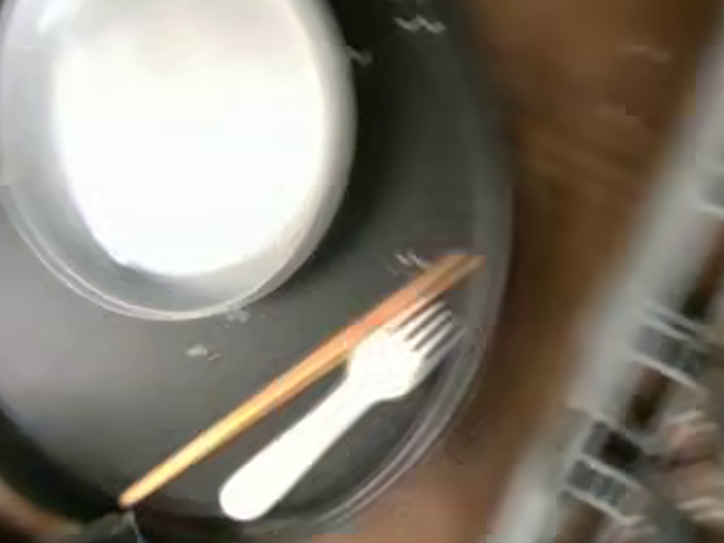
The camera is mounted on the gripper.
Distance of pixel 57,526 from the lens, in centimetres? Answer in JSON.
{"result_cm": 44.1}
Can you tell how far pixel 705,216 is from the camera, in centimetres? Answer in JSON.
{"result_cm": 26.9}
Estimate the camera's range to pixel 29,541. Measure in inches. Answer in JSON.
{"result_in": 17.8}
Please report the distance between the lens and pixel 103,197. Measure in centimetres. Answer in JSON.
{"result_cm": 39.1}
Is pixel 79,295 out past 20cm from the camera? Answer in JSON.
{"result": true}
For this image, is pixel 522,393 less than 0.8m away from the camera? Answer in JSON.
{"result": true}
